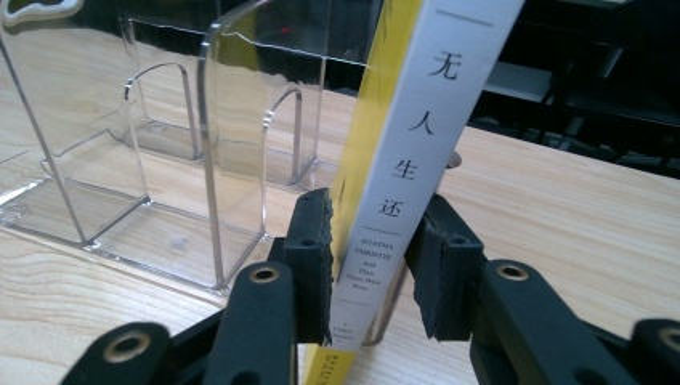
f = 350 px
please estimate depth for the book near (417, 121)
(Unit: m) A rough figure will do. 0.06 metres.
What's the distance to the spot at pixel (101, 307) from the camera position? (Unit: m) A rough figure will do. 0.16 metres.
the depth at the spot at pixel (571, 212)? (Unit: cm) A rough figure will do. 27 centimetres.
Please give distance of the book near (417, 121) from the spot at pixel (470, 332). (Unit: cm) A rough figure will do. 5 centimetres.
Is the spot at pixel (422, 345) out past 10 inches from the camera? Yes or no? No.
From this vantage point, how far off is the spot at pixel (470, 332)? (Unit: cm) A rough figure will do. 7 centimetres.
